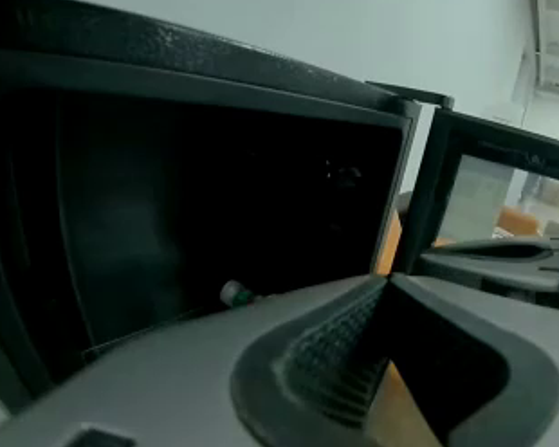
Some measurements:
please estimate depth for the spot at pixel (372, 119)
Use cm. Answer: 21.9 cm
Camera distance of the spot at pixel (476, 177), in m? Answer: 0.248 m
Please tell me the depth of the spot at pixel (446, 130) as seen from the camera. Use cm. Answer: 22.4 cm
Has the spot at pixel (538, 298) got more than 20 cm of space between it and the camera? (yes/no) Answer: no
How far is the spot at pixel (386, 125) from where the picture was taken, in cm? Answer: 23.7 cm
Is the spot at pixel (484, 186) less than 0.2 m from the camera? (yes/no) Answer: no
